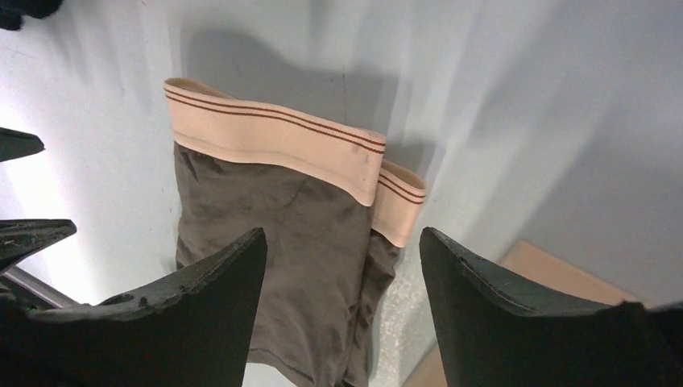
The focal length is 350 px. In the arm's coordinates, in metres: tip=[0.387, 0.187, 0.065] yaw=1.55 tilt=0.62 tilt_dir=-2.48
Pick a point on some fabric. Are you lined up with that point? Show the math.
Fabric: at (285, 172)
Where the gripper would land if lowered straight down: (366, 208)
Gap right in the image ≈ -0.051 m
Gap up in the image ≈ 0.009 m
Image right, in the arm's axes = (cos(yaw), sin(yaw)) = (cos(1.55), sin(1.55)) = (0.021, 1.000)
Image up, in the arm's axes = (-sin(yaw), cos(yaw)) = (-1.000, 0.021)
Move = gap right · image right + gap up · image up = -0.051 · (0.021, 1.000) + 0.009 · (-1.000, 0.021) = (-0.010, -0.051) m
Goal = tip + move = (0.387, 0.187) + (-0.010, -0.051) = (0.377, 0.136) m
Distance to move = √((-0.010)² + (-0.051)²) = 0.052 m
Lined up (within 0.02 m)? 0.052 ≥ 0.02, so no
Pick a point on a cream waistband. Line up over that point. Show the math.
Cream waistband: at (240, 131)
Where the gripper would land if lowered straight down: (366, 208)
Gap right in the image ≈ -0.068 m
Gap up in the image ≈ 0.034 m
Image right, in the arm's axes = (cos(yaw), sin(yaw)) = (cos(1.55), sin(1.55)) = (0.021, 1.000)
Image up, in the arm's axes = (-sin(yaw), cos(yaw)) = (-1.000, 0.021)
Move = gap right · image right + gap up · image up = -0.068 · (0.021, 1.000) + 0.034 · (-1.000, 0.021) = (-0.035, -0.067) m
Goal = tip + move = (0.387, 0.187) + (-0.035, -0.067) = (0.352, 0.120) m
Distance to move = √((-0.035)² + (-0.067)²) = 0.076 m
Lined up to begin with (within 0.02 m)? 0.076 ≥ 0.02, so no
